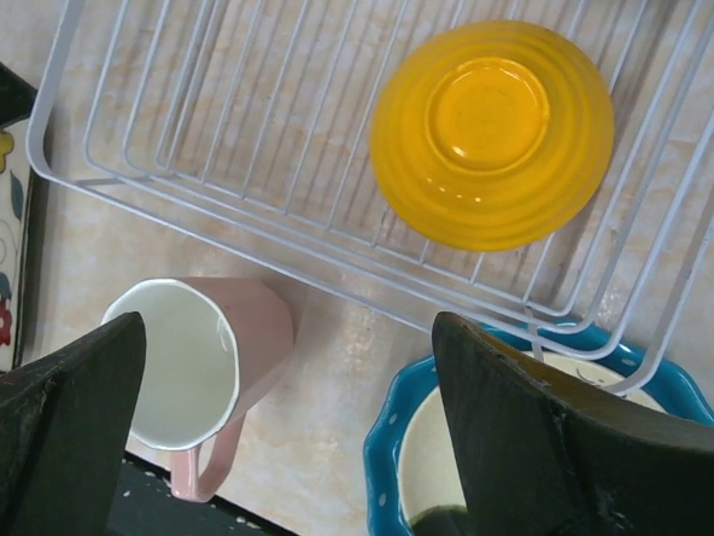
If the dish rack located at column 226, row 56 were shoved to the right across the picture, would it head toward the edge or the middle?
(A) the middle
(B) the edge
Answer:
(A)
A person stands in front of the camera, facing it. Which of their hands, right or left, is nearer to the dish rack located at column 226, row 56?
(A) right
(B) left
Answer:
(A)
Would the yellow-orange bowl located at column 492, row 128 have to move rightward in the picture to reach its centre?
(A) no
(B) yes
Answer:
(A)
